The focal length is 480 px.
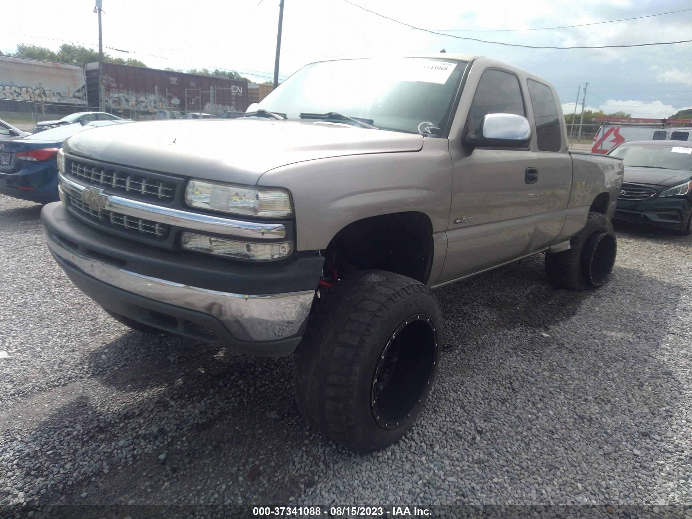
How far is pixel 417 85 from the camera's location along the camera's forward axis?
288 centimetres

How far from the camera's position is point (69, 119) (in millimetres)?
16328

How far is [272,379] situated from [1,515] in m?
1.36

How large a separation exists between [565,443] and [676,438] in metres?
0.65

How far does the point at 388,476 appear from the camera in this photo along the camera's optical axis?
2143mm

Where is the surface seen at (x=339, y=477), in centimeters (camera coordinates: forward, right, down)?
(211, -3, 95)

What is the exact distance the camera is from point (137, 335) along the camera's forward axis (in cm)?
330

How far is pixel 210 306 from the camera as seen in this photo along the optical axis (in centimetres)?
179

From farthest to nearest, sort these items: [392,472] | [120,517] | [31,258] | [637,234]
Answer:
1. [637,234]
2. [31,258]
3. [392,472]
4. [120,517]

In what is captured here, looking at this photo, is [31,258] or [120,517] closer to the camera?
[120,517]

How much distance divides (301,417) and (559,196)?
267cm

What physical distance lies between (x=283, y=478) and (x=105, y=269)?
3.81 feet

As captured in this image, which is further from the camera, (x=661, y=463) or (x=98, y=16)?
(x=98, y=16)

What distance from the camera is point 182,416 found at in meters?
2.44

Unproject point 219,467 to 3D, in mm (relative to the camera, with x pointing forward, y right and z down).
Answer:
(2113, -555, 910)

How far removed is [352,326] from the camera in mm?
2037

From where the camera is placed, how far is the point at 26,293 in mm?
3934

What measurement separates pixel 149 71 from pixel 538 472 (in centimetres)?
3324

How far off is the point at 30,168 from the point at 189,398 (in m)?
5.36

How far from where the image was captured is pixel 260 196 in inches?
70.0

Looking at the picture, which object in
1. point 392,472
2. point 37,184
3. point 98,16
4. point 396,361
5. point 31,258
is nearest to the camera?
point 392,472

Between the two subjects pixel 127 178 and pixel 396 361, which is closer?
pixel 127 178

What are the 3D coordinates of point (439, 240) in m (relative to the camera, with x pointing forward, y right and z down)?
(2.66, 0.51, -0.11)
